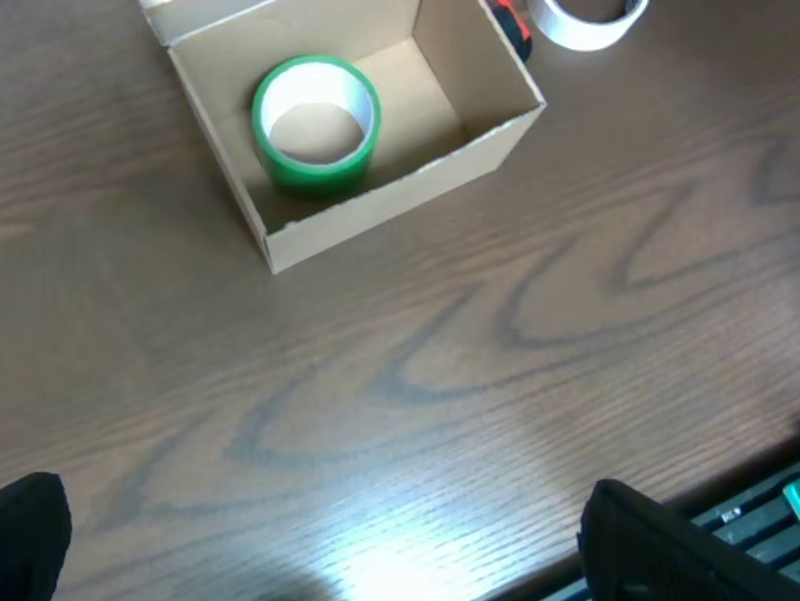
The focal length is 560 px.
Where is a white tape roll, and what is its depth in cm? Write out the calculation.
Position in the image: (582, 35)
Opposite edges: (536, 25), (630, 25)
Size in pixels = 630 − 536 = 94 px
True size ≈ 7.0 cm
Depth = focal length × true size ÷ size in pixels = 560 × 7.0 ÷ 94 = 41.7 cm
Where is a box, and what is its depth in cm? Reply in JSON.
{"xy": [430, 48], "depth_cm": 43.0}
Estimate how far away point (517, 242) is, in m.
0.42
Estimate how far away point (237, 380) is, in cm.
40.3
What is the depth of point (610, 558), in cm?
8.6
